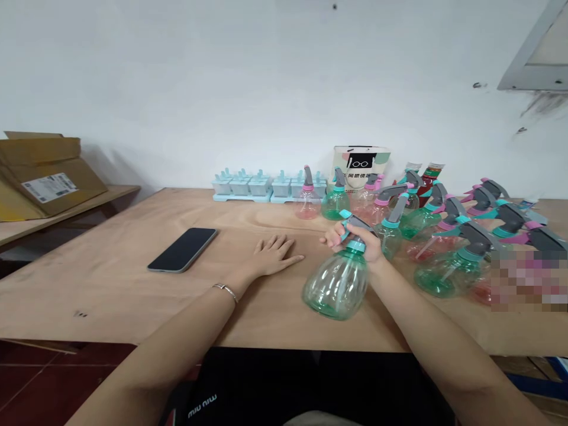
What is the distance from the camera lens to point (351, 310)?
0.837ft

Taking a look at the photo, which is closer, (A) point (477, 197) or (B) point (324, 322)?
(B) point (324, 322)

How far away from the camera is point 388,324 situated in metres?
0.28

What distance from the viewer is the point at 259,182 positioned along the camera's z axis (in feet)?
2.11

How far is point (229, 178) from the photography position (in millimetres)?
685

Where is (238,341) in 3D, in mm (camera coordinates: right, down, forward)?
(-67, 257, 283)

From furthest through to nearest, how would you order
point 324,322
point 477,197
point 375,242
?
point 477,197
point 324,322
point 375,242

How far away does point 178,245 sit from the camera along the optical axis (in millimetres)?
478

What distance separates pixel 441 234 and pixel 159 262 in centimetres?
56.9

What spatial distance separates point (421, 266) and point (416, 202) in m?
0.24

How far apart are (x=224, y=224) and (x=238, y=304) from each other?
29.3 cm

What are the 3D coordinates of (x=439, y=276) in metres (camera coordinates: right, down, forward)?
(0.315, 0.172, 0.336)

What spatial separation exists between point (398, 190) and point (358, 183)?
0.655 ft

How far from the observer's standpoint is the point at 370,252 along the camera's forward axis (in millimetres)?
264

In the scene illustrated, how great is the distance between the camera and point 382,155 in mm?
523

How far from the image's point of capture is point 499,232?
0.30m

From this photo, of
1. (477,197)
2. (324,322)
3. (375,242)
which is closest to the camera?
(375,242)

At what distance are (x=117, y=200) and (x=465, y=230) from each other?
1186 millimetres

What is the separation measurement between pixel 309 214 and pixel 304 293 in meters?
0.36

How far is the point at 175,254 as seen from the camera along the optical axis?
448mm

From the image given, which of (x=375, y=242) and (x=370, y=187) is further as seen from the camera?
(x=370, y=187)

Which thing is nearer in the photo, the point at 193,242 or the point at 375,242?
the point at 375,242

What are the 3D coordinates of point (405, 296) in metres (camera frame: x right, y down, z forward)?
(0.172, 0.158, 0.240)
